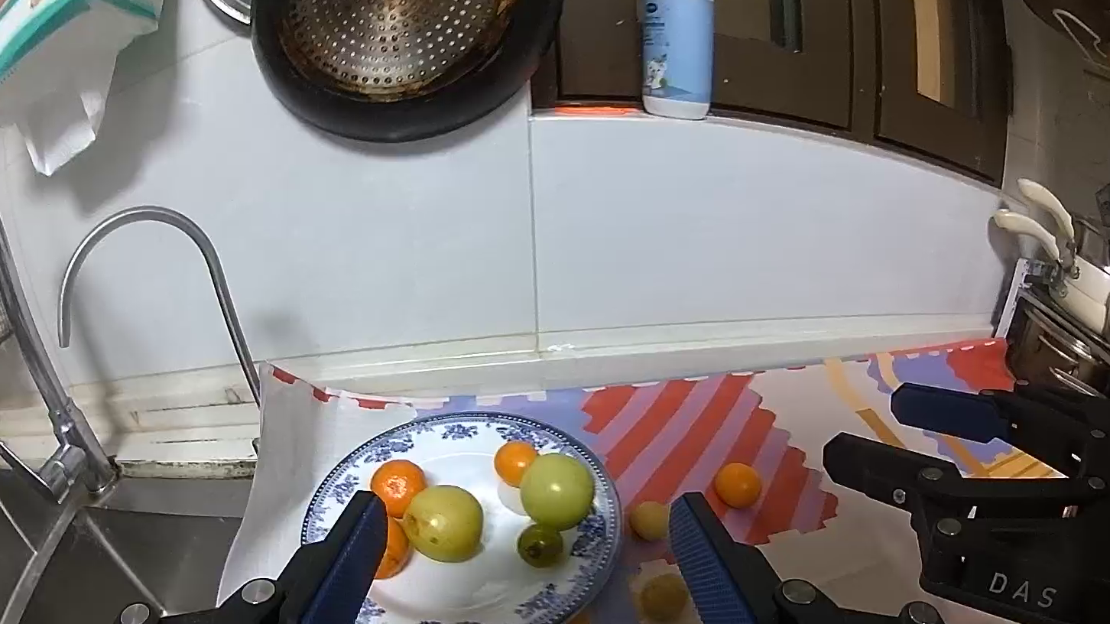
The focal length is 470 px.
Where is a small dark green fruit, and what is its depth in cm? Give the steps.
Position in the image: (540, 545)
Endpoints: (517, 539), (563, 555)
Size in pixels = √((563 − 517)² + (555 − 539)²) = 49 px
Real size ≈ 2.9 cm
Depth = focal length × real size ÷ size in pixels = 470 × 2.9 ÷ 49 = 27.8 cm
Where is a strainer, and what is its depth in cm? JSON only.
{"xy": [412, 10], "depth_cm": 22.5}
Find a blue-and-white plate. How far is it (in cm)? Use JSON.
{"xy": [576, 601], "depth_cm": 24.1}
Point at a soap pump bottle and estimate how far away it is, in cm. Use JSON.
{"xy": [677, 33], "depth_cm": 28.4}
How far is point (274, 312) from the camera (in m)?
0.374
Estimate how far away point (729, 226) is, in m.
0.371
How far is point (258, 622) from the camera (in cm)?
6.3
